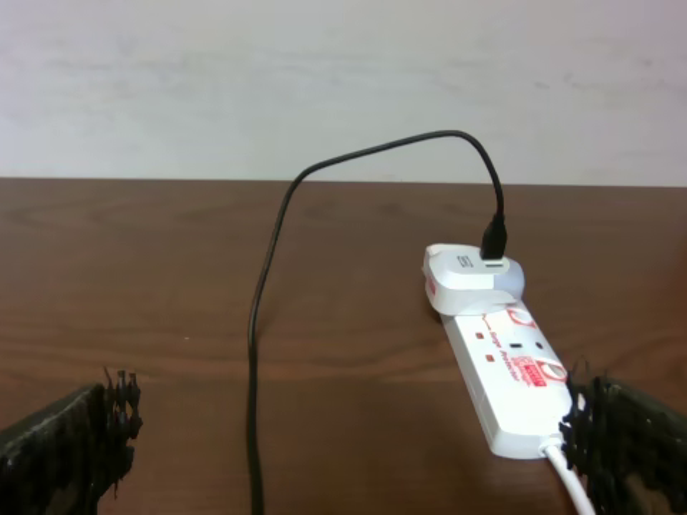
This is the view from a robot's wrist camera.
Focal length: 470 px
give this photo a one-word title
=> charging
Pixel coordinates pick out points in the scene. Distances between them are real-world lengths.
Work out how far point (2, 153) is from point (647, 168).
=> About 85.0 cm.
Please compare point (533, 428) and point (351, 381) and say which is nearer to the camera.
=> Point (533, 428).
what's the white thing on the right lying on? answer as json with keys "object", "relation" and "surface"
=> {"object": "power strip", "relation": "on", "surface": "brown wooden surface"}
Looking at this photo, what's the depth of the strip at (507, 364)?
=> Somewhere near 30.1 cm.
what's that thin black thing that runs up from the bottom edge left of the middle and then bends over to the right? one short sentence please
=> it's a black cable.
